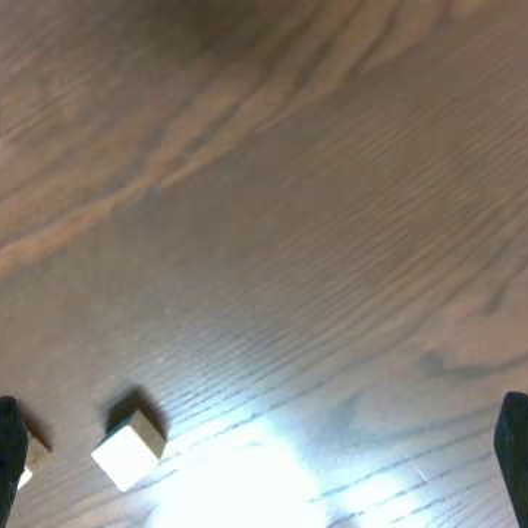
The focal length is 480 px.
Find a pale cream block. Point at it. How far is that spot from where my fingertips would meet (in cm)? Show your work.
Where the fingertips would meet: at (249, 436), depth ≈ 9.5 cm
Pale cream block: at (126, 455), depth ≈ 28.7 cm
Forward = object depth − fingertip depth = 28.7 − 9.5 = 19.2 cm
Right of the fingertips ≈ -7.5 cm
Down from the fingertips ≈ 8.2 cm
Straight-line distance = √(forward² + right² + down²) = √(19.2² + (-7.5)² + 8.2²) = 22.2 cm
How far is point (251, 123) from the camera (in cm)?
30.9
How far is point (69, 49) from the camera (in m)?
0.307
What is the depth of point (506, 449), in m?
0.092
